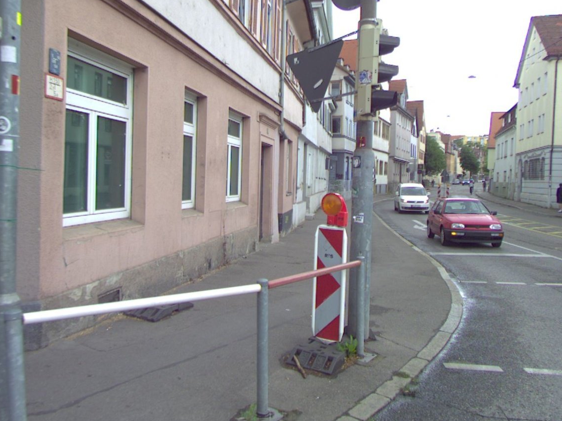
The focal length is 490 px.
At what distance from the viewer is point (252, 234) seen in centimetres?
1121

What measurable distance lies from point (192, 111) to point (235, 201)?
2.85 meters

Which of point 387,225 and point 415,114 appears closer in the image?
point 387,225

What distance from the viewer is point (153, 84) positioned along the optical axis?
235 inches

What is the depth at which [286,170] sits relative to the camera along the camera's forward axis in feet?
52.6

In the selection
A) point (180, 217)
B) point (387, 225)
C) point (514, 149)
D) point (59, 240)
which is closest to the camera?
point (59, 240)

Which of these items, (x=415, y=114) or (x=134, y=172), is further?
(x=415, y=114)

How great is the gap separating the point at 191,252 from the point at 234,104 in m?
3.28

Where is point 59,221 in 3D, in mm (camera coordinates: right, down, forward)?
(-2163, 102, 4674)

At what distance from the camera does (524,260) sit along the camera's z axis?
11922 millimetres

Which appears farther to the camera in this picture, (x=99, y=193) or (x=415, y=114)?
(x=415, y=114)

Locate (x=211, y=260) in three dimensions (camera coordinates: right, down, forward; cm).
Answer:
(-122, 84, 853)

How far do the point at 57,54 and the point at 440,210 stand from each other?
14.1 m

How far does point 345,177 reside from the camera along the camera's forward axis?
3892cm

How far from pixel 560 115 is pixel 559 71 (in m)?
3.06

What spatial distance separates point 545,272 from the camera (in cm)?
1010

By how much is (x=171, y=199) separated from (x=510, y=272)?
23.1 ft

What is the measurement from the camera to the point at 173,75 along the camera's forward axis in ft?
21.7

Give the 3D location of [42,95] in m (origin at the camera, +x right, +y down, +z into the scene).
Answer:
(-2.00, -0.93, 3.97)

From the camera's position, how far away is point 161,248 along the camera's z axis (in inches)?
256

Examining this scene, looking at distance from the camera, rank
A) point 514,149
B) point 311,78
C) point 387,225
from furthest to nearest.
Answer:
point 514,149
point 387,225
point 311,78

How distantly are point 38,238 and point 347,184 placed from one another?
3726 cm

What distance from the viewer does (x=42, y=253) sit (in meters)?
4.09
